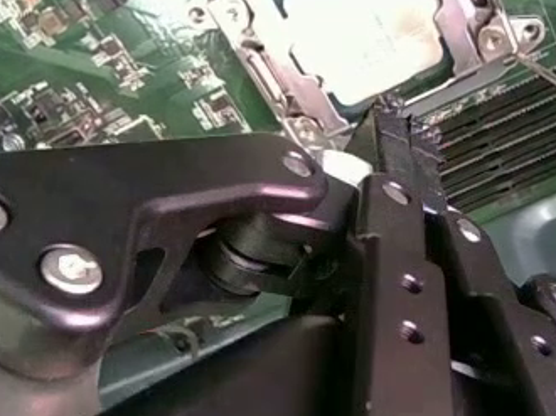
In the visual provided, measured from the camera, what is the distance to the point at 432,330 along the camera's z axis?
84 millimetres

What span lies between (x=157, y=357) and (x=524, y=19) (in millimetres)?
208

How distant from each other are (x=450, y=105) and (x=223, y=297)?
144 millimetres

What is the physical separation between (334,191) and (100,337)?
58 mm

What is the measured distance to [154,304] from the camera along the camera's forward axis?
99 mm

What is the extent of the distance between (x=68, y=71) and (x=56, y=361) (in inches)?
7.25

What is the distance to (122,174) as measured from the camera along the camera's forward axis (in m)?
0.090

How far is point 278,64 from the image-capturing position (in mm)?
220

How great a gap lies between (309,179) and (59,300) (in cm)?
5.1

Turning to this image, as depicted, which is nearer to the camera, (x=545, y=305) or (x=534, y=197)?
(x=545, y=305)

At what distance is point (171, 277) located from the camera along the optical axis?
0.102 metres

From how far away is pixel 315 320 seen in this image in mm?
88

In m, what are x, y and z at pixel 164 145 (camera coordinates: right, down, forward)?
(-0.017, -0.009, 0.100)

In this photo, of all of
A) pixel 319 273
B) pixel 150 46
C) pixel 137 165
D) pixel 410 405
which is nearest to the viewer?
pixel 410 405

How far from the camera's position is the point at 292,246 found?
0.361ft

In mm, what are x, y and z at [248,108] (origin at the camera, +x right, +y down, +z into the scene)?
(-10, -35, 237)

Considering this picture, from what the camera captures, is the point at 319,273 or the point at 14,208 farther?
the point at 319,273

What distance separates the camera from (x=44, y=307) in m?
0.068

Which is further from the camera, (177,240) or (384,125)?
(384,125)

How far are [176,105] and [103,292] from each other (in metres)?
0.174

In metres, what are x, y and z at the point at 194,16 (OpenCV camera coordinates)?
(-0.027, -0.063, 0.221)

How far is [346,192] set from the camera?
12.2 centimetres

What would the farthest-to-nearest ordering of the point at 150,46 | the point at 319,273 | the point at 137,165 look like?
the point at 150,46 → the point at 319,273 → the point at 137,165
